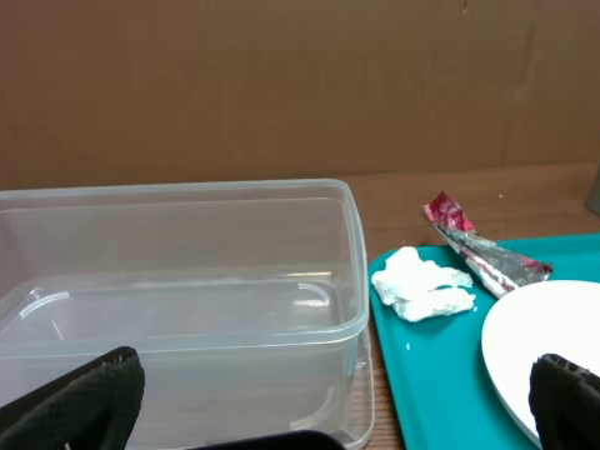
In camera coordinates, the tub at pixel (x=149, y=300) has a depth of 38.5 cm.
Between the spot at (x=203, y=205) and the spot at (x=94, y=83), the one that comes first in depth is the spot at (x=203, y=205).
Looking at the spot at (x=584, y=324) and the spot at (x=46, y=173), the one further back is the spot at (x=46, y=173).
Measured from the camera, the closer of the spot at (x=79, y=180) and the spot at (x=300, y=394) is the spot at (x=300, y=394).
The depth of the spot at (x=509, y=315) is 30.3 cm.
